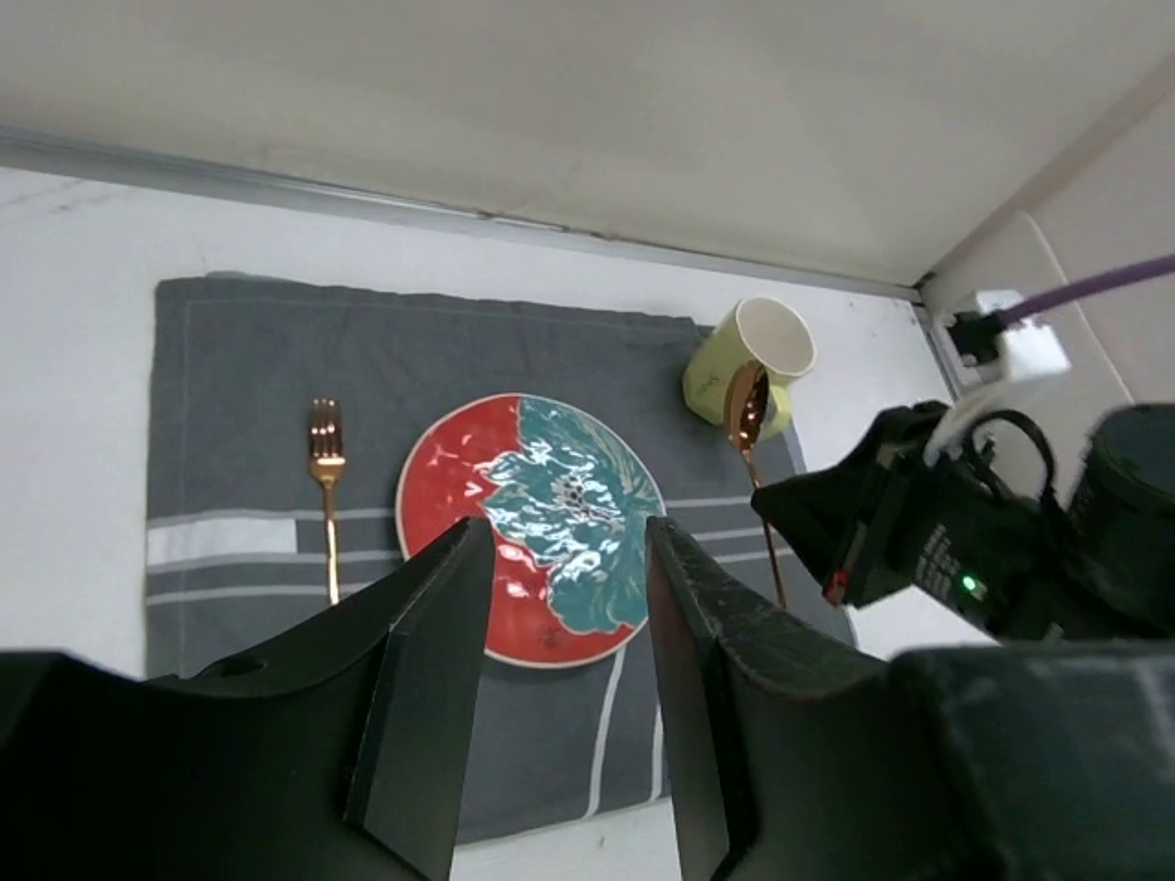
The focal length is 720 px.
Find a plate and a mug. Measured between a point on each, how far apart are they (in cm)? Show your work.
Plate: at (527, 463), depth ~ 56.7 cm
Mug: at (764, 331), depth ~ 62.5 cm
Offset across the image ~ 23.1 cm
Depth offset = 62.5 - 56.7 = 5.8 cm
Total distance = sqrt(offset across the image**2 + depth offset**2) = sqrt(23.1**2 + 5.8**2) = 23.8 cm
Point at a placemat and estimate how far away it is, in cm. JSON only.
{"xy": [564, 747], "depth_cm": 48.8}
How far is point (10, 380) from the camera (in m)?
0.448
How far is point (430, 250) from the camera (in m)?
0.635
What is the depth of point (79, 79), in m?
0.502
